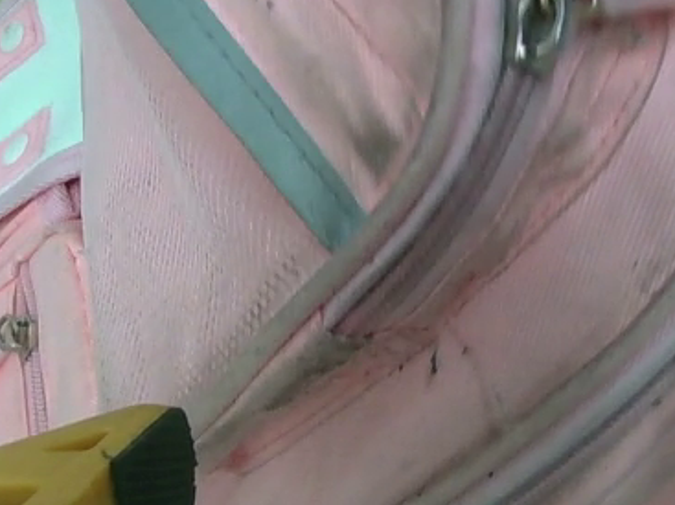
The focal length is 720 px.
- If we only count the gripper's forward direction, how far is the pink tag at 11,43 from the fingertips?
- I'd say 19.0 centimetres.
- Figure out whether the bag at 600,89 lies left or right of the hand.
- Pretty sure it's right.
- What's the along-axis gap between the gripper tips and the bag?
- 4.8 centimetres along the approach axis.
